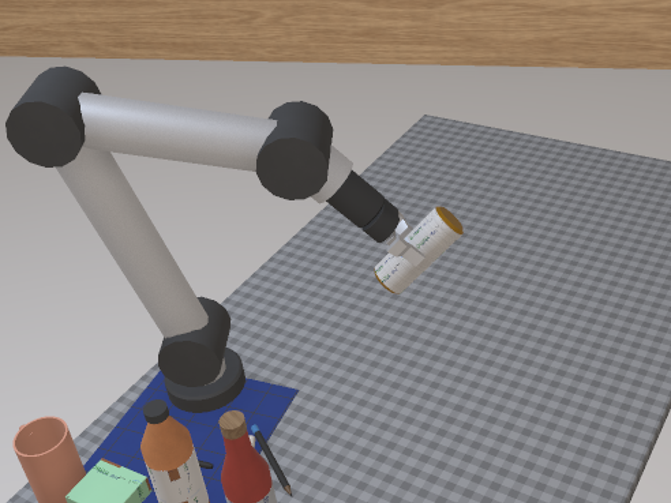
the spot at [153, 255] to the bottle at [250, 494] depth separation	0.2 m
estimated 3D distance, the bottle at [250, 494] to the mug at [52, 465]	0.3 m
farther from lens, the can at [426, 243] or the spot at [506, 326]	the spot at [506, 326]
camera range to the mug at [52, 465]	1.2 m
